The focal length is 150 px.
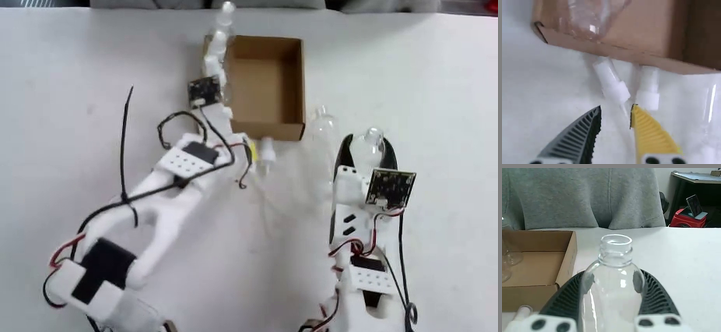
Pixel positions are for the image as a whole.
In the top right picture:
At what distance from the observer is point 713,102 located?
0.193 metres

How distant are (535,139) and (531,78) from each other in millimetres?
57

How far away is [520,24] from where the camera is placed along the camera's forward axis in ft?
0.476

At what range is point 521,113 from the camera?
141 mm

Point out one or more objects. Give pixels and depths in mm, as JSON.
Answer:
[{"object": "bench", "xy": [543, 89], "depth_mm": 149}, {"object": "box", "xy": [645, 30], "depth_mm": 170}]

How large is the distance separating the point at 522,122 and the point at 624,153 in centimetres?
10.8

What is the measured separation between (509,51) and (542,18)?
0.216 feet

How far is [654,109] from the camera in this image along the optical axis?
181mm

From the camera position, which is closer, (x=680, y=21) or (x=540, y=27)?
(x=540, y=27)

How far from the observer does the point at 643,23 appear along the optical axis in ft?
0.556

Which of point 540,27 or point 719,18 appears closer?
point 540,27

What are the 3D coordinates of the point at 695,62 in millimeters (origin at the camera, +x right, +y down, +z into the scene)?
(89, -22, 164)

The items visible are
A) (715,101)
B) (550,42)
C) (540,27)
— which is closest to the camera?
(540,27)

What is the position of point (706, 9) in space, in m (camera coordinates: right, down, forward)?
(0.099, -0.076, 0.161)

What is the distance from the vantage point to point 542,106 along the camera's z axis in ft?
0.483

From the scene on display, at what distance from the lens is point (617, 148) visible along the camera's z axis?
0.169 meters

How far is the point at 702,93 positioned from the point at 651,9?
4.61 inches

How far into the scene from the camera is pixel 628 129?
17.2 cm
